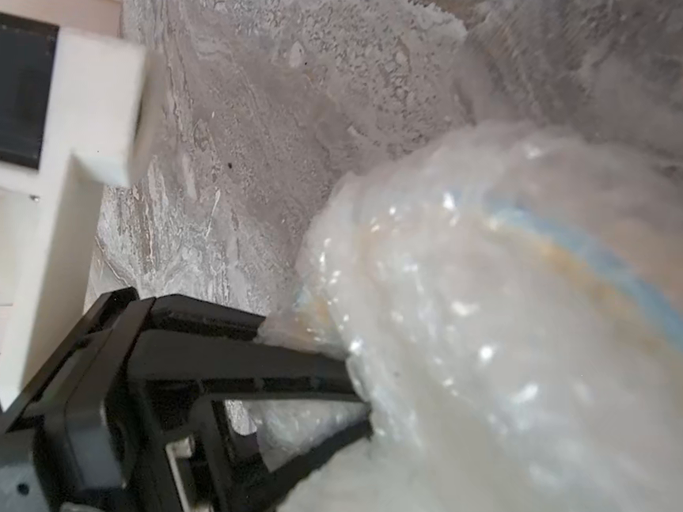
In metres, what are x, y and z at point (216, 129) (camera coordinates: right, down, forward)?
(-0.071, -0.065, 0.292)

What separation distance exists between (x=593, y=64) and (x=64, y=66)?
5.00 inches

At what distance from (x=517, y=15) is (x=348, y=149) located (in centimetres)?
6.9

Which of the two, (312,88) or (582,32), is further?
(312,88)

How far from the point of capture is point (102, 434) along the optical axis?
0.11 metres

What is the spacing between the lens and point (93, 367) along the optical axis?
0.12 metres

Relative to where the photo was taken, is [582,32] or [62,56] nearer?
[62,56]

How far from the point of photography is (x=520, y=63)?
0.536ft

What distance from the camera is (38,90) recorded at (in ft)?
0.38

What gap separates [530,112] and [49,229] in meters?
0.13

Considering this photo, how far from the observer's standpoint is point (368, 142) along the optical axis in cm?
20.5

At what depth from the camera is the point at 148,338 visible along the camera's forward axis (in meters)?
0.14

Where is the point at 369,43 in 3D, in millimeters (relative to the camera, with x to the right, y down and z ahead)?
(7, -71, 205)

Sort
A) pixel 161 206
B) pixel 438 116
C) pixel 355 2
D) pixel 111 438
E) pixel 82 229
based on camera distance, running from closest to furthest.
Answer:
pixel 111 438
pixel 82 229
pixel 438 116
pixel 355 2
pixel 161 206

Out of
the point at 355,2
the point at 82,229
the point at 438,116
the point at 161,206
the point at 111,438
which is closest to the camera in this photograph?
the point at 111,438

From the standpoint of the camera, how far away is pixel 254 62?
264 mm

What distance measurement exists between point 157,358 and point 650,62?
130mm

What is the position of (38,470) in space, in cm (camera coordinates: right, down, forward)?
(-6.6, 4.4, 10.2)

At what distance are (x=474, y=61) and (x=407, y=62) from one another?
26 mm

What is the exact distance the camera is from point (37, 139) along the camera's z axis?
119 millimetres

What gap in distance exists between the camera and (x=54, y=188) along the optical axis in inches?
4.70

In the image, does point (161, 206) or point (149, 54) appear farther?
point (161, 206)

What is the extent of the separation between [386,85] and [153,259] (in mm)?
229
